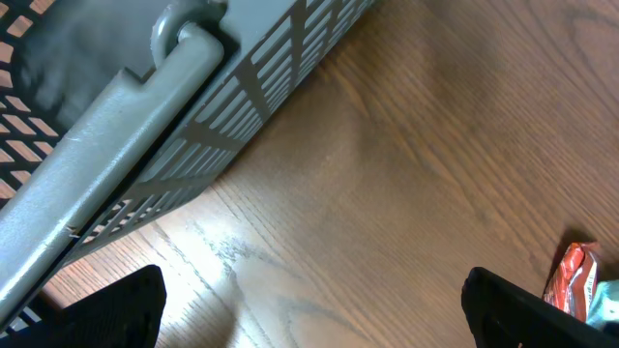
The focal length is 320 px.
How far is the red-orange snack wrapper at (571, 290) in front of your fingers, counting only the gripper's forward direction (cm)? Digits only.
16.9
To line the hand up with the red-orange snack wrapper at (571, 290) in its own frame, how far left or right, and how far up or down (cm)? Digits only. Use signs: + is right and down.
[27.2, 18.0]
